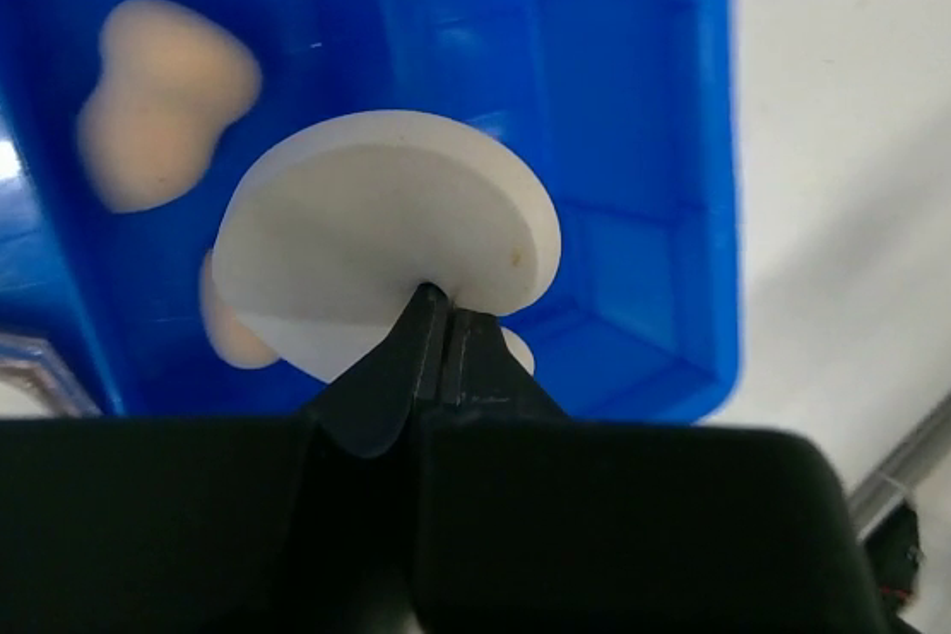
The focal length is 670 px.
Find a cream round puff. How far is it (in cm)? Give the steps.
Position in the image: (168, 105)
Opposite edges: (94, 184), (208, 21)
Span in the image = sqrt((208 - 94)**2 + (184 - 21)**2) = 199 px
True span ~ 5.1 cm
Depth = focal length * true span / span in the image = 670 * 5.1 / 199 = 17.2 cm
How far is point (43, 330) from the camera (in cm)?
18.3
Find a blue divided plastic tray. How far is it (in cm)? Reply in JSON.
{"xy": [616, 19], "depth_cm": 21.1}
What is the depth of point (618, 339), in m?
0.250
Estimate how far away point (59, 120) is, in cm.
17.6
